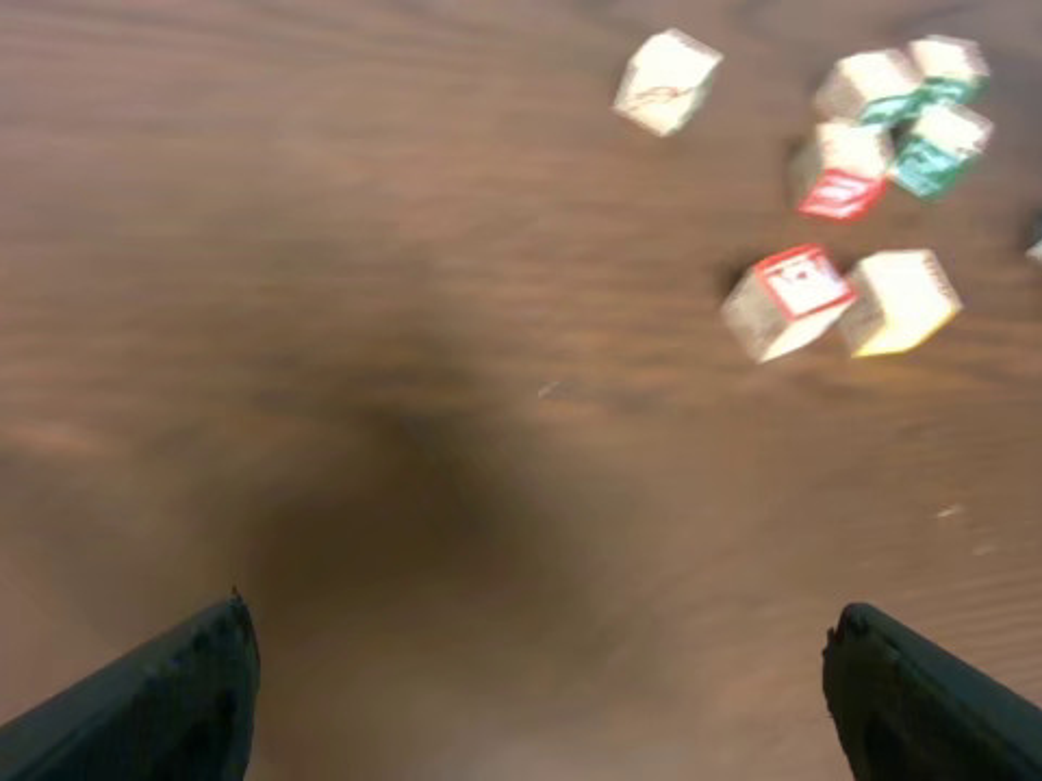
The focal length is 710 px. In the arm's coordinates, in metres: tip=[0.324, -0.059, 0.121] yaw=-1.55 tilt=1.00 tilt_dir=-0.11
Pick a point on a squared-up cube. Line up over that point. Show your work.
Squared-up cube: pixel (791, 296)
Going straight down, the gripper lands at: (451, 727)
Error right in the image ≈ 0.115 m
Error up in the image ≈ 0.150 m
Image right, in the arm's axes = (cos(yaw), sin(yaw)) = (cos(-1.55), sin(-1.55)) = (0.021, -1.000)
Image up, in the arm's axes = (-sin(yaw), cos(yaw)) = (1.000, 0.021)
Move = error right × image right + error up × image up = 0.115 × (0.021, -1.000) + 0.150 × (1.000, 0.021) = (0.152, -0.112) m
Goal = tip + move = (0.324, -0.059) + (0.152, -0.112) = (0.476, -0.171) m
Distance to move = √(0.152² + (-0.112)²) = 0.189 m
Lined up already (within 0.02 m)? 0.189 ≥ 0.02, so no
